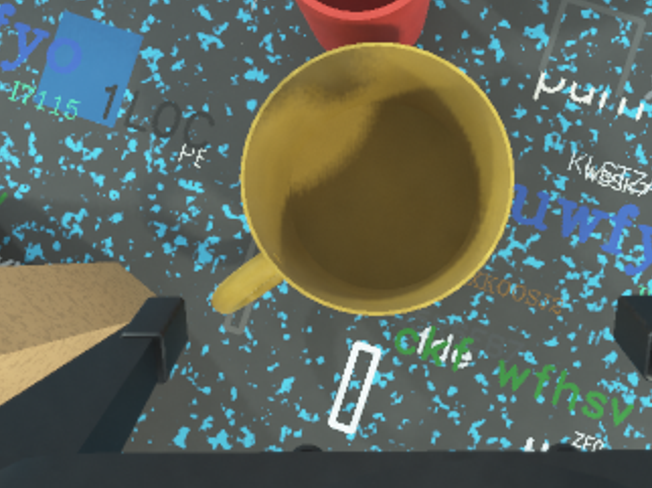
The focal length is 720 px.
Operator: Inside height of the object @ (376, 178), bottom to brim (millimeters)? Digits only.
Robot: 78
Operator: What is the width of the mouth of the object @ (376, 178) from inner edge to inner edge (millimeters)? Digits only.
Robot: 90
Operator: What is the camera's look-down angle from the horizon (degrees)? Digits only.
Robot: 84
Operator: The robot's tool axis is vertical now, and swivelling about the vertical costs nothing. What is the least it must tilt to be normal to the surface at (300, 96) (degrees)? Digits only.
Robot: 89
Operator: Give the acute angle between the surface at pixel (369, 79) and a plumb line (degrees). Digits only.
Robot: 3
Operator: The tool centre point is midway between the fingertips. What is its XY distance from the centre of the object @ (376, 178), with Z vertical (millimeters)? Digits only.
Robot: 42
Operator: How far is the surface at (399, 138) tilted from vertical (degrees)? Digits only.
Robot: 90
